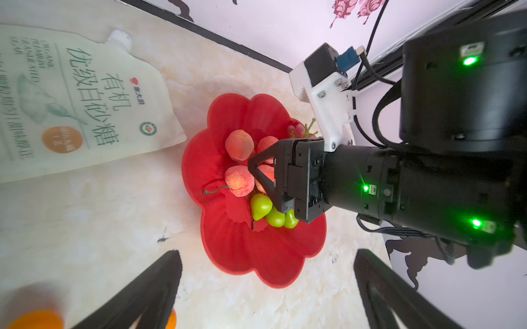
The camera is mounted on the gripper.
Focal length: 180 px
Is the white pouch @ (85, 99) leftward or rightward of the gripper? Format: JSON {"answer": "left"}
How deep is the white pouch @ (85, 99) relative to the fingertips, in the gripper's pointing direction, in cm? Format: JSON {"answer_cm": 12.9}
